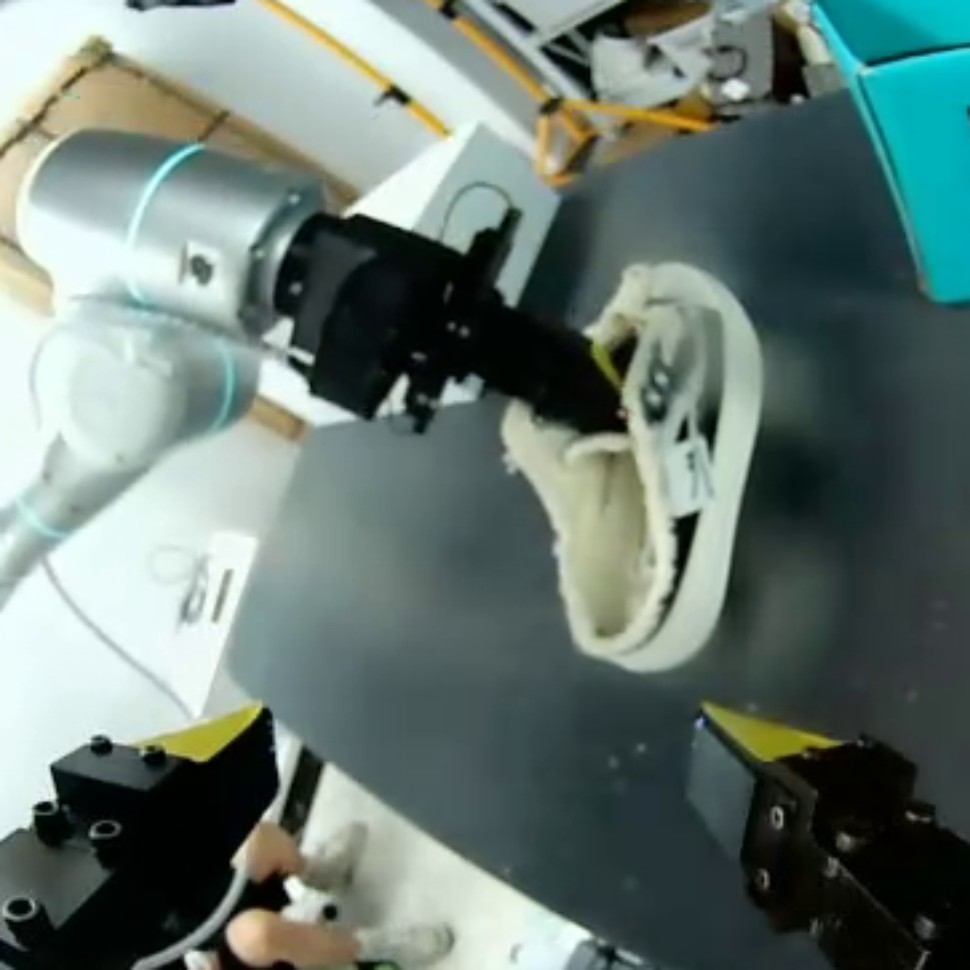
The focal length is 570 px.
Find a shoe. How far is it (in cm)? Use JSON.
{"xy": [656, 479], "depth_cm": 24.7}
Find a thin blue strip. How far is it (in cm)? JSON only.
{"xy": [185, 150], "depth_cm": 22.8}
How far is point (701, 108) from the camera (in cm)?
161.9
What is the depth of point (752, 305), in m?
0.338
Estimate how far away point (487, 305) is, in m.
0.263
